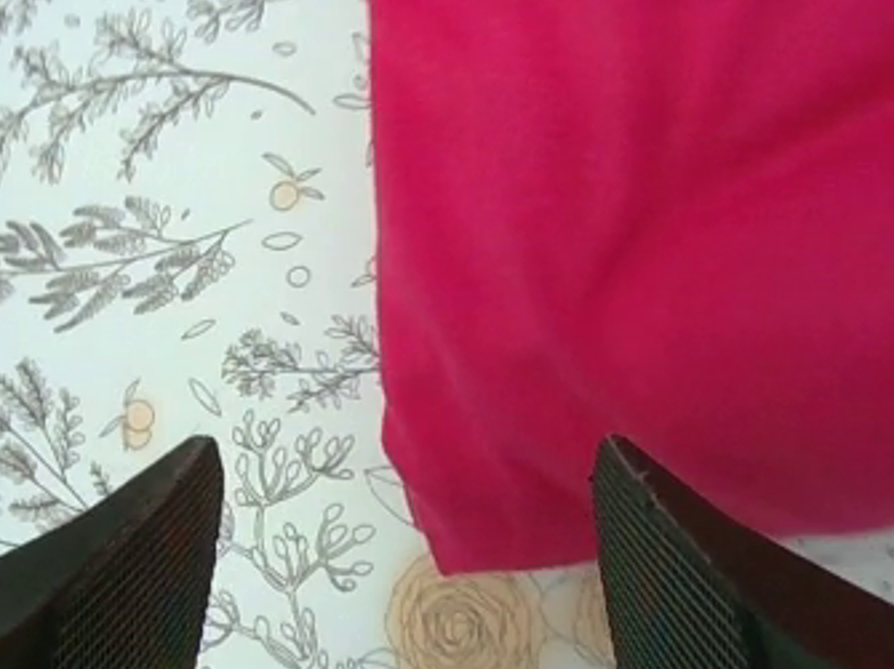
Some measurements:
**Question:** How far sideways must you move the gripper to be aligned with the crimson fabric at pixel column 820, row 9? [cm]
**Answer:** Measured sideways from the fingers, the position of the crimson fabric is 7.1 cm right.

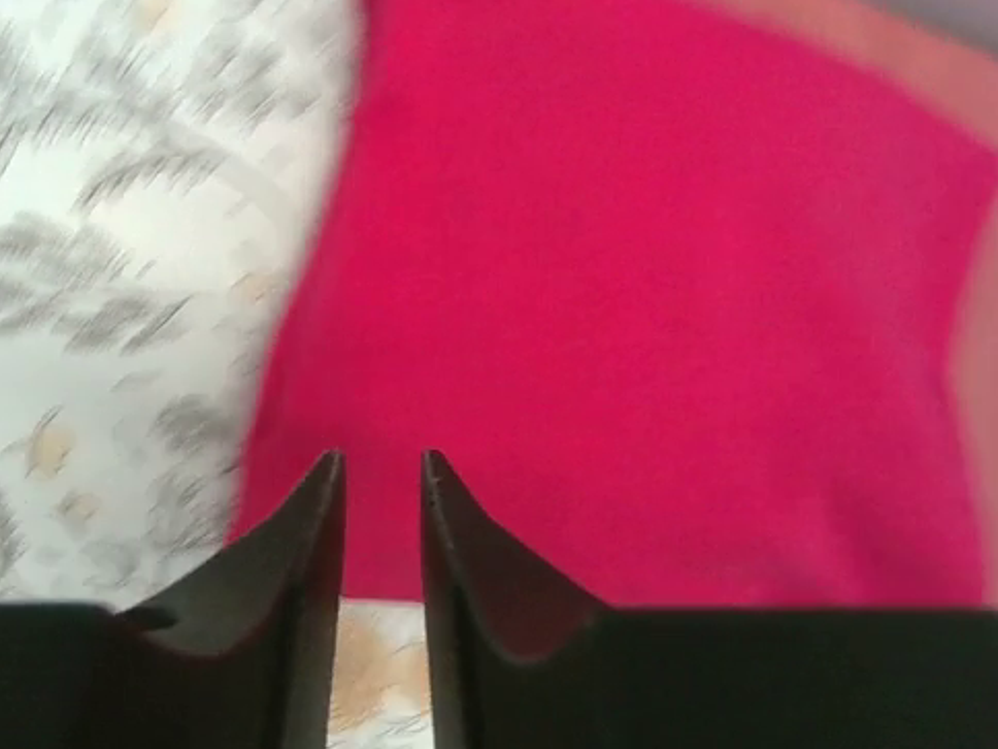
**Question:** How far sideways must you move the gripper to be aligned with the crimson fabric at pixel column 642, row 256? [cm]
**Answer:** Measured sideways from the fingers, the position of the crimson fabric is 7.6 cm right.

